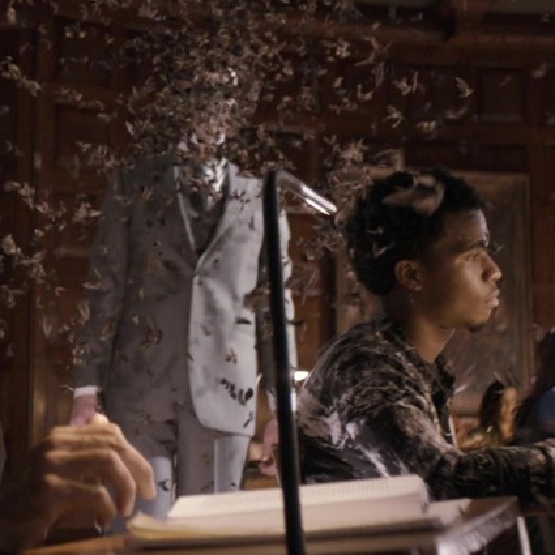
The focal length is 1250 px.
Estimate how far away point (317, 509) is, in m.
1.051
